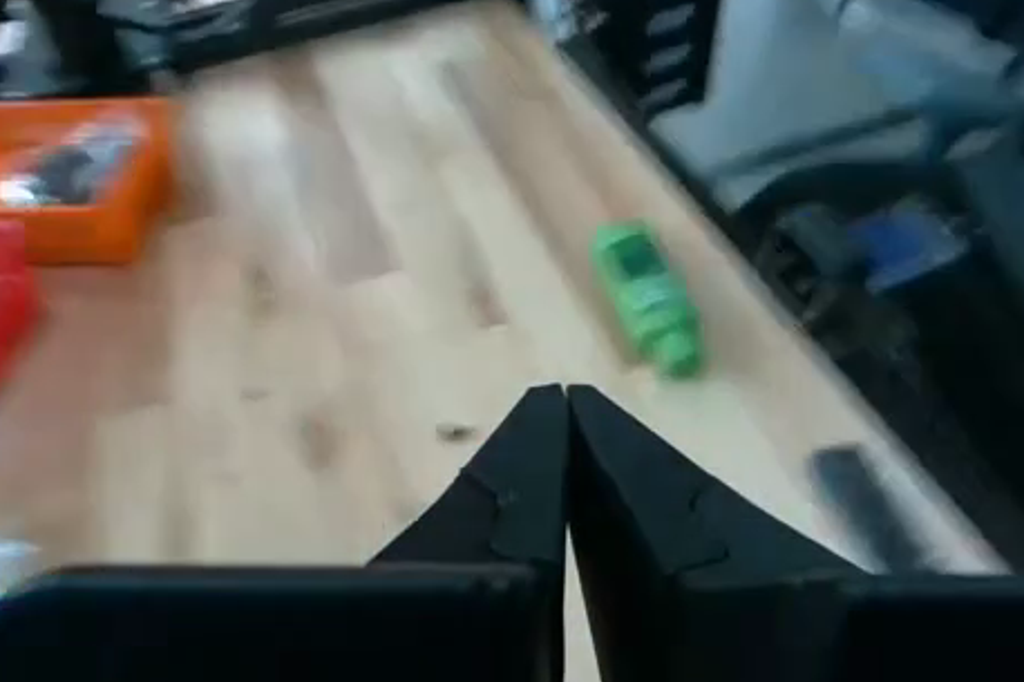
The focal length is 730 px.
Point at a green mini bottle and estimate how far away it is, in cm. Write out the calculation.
Pixel: (647, 287)
Edges: (619, 314), (684, 284)
Apparent size = √((684 - 619)² + (314 - 284)²) = 72 px
Physical size ≈ 4.0 cm
Depth = focal length × physical size / apparent size = 730 × 4.0 / 72 = 40.6 cm
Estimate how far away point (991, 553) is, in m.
0.304
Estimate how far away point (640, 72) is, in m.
0.778
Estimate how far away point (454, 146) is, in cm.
53.0
